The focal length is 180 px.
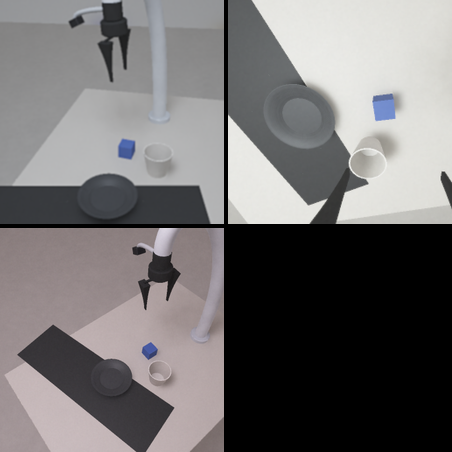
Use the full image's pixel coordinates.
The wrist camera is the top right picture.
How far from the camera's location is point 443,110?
16.42 inches

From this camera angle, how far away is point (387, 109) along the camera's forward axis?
40.0 cm

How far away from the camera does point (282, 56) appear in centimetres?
45.9

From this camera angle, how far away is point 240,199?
669 millimetres

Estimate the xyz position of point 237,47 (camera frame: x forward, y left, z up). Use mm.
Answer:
(475, 215, 138)

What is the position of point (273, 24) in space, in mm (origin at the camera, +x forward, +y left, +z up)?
(439, 131, 181)

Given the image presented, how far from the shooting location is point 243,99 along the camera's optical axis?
0.522 metres

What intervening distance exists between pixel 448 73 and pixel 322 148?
0.385 m

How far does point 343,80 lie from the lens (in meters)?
0.447

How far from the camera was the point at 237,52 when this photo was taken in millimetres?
479

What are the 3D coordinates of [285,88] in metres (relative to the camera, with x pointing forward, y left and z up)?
(0.469, 0.119, 0.051)

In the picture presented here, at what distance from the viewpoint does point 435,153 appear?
46.3cm

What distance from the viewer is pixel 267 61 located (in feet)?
1.549
